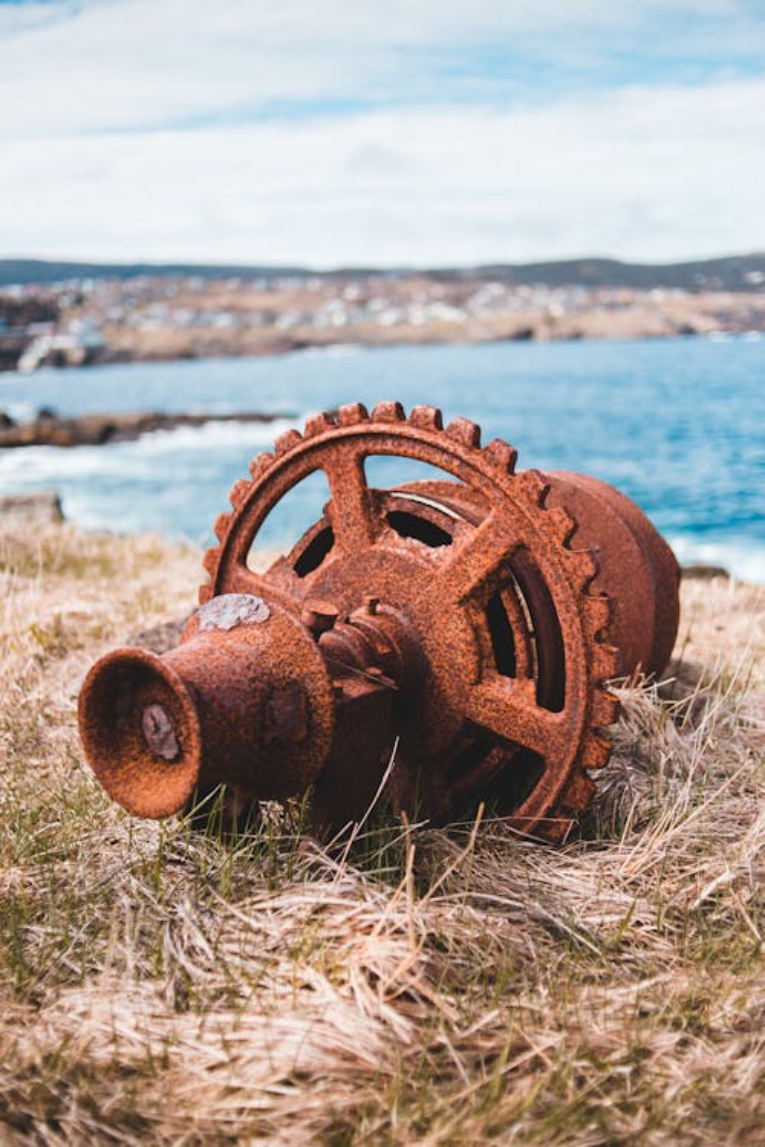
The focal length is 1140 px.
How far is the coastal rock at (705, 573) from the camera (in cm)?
892.2
